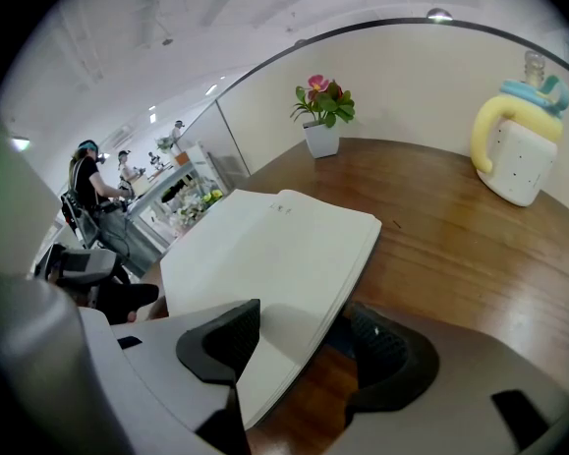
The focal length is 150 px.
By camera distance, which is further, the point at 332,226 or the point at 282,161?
the point at 282,161

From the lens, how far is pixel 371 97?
0.733 feet

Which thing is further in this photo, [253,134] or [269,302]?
[253,134]

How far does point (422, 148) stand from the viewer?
0.664 feet

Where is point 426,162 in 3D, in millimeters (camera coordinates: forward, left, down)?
(172, -237, -113)

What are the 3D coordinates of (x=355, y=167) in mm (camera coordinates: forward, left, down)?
(223, -117, -103)

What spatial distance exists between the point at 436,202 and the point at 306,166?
0.23 meters

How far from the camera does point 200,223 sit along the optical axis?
0.856ft

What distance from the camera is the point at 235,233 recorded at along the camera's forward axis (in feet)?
0.63

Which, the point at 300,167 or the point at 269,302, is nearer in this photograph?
the point at 269,302

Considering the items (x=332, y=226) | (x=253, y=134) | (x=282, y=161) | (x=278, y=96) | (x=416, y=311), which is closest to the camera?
(x=416, y=311)

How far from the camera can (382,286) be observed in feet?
0.32

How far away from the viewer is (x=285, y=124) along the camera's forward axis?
1.447 ft

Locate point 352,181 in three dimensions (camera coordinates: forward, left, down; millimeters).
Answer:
(199, -99, -69)

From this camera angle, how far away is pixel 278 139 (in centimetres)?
51.2

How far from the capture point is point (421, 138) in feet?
0.67

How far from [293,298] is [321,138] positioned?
0.28 metres

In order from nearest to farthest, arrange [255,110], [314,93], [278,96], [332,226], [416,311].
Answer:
1. [416,311]
2. [332,226]
3. [314,93]
4. [278,96]
5. [255,110]

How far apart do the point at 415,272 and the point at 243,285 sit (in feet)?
0.49

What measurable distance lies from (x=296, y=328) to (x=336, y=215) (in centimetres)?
10.9

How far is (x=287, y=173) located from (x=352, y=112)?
16.7 centimetres

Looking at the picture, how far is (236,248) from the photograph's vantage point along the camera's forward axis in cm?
17.0

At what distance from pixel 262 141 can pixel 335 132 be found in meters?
0.43
